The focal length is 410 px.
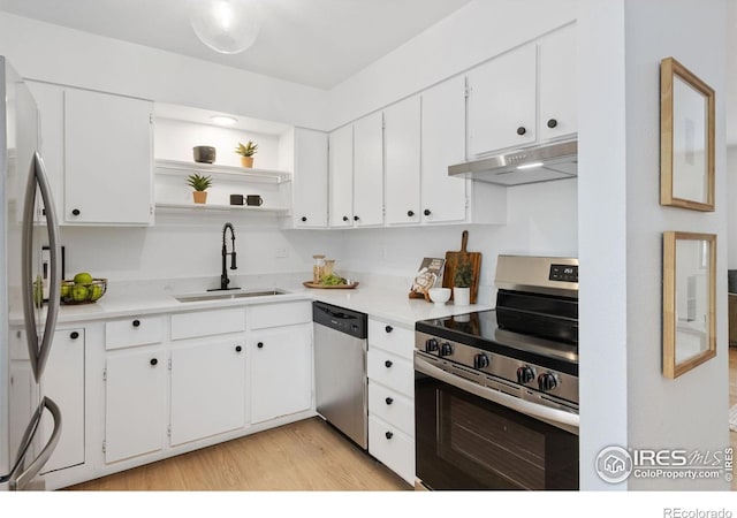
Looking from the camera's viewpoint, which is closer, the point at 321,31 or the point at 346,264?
the point at 321,31

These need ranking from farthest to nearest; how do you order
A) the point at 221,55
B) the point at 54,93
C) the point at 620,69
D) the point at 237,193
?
1. the point at 237,193
2. the point at 221,55
3. the point at 54,93
4. the point at 620,69

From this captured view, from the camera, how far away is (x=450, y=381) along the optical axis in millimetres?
1696

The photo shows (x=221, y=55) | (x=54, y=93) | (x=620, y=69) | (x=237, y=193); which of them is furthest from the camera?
(x=237, y=193)

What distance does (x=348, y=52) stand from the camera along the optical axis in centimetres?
264

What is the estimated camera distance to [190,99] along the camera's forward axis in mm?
2672

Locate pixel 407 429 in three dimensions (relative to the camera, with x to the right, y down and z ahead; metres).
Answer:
(0.19, 0.84, 2.00)

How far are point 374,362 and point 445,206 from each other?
3.09ft

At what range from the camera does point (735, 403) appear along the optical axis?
3232 mm

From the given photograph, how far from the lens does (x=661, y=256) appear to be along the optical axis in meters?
1.14

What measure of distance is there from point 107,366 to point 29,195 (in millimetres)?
1370

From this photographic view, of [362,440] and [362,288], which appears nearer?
[362,440]

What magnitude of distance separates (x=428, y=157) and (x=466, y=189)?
350mm

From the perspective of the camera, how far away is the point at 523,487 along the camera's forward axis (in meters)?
1.43

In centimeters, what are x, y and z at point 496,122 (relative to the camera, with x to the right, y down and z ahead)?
(63, -67, 199)

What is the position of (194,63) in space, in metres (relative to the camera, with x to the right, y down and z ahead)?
(-1.15, -1.29, 2.70)

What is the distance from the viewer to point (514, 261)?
198 cm

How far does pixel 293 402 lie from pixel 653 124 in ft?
8.01

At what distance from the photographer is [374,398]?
87.9 inches

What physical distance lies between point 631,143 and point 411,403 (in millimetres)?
1445

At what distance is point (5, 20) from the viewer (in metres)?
2.15

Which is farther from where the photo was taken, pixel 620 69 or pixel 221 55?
pixel 221 55

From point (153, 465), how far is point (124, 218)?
1443 mm
